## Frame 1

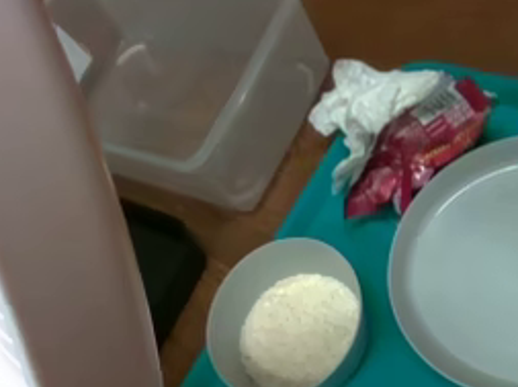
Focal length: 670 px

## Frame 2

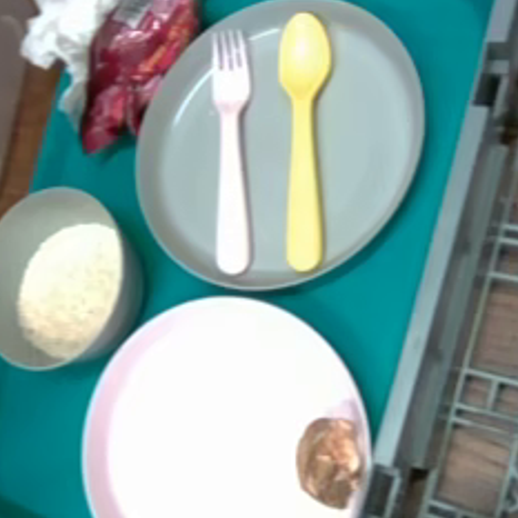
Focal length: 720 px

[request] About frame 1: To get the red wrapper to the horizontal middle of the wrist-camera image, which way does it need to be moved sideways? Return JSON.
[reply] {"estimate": "left"}
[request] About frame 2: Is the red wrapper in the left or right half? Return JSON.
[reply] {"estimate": "left"}
